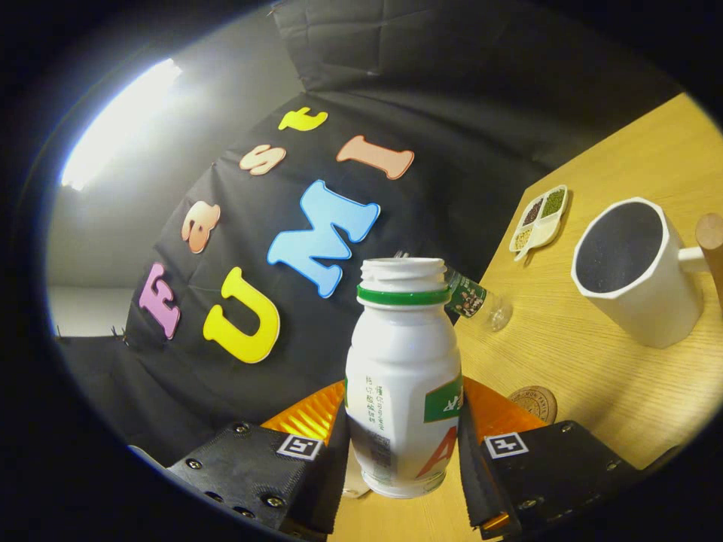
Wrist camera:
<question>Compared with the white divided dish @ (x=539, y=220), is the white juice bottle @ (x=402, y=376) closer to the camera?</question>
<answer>Yep.</answer>
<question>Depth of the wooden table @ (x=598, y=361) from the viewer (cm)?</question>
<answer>12.2 cm, roughly.</answer>
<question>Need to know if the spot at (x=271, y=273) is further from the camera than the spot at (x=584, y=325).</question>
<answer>Yep.</answer>
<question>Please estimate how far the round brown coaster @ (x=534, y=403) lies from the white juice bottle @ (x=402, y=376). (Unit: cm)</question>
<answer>Roughly 20.1 cm in a straight line.</answer>
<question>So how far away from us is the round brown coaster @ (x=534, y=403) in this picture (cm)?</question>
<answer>About 16.6 cm.</answer>
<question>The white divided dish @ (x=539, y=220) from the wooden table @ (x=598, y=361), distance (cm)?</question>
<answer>That's roughly 43.5 cm.</answer>
